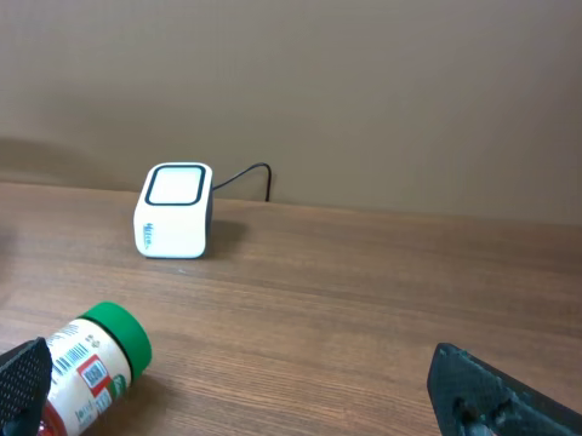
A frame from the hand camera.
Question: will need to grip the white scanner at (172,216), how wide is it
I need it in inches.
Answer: 3.7

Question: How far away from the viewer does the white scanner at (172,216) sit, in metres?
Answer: 0.476

